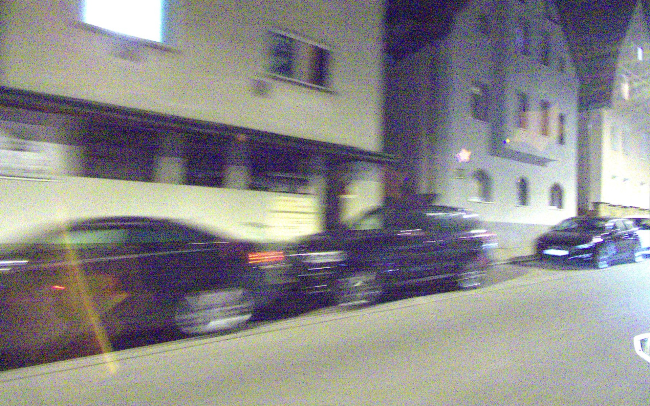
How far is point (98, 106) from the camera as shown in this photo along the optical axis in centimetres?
613

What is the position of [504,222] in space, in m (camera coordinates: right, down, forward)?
(7.41, 0.69, 13.95)

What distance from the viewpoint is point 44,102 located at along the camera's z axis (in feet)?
18.9

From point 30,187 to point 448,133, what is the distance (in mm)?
11890

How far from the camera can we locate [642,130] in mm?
22165

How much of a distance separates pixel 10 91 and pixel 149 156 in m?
7.10

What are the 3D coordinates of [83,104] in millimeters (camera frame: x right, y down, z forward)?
(-4484, -1782, 6118)

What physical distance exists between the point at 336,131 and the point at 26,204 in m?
7.20

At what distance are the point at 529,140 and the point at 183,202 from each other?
1386cm

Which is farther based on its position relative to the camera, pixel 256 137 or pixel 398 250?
pixel 256 137

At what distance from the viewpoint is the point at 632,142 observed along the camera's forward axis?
21.2m

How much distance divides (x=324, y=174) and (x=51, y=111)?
7070 millimetres

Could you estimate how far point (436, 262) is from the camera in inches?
242

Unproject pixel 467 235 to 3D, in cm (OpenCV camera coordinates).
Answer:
(283, 59, 676)

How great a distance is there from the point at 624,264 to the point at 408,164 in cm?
748

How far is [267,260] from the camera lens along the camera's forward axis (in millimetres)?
4767

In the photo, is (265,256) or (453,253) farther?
(453,253)

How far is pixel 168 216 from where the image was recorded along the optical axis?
24.4 ft

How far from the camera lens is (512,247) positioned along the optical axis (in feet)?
44.6

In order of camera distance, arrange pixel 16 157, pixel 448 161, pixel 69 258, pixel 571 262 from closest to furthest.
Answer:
pixel 69 258
pixel 16 157
pixel 571 262
pixel 448 161

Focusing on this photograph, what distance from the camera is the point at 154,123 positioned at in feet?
21.9

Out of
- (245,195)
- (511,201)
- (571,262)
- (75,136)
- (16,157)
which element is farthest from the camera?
(511,201)

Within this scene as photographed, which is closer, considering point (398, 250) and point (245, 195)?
point (398, 250)
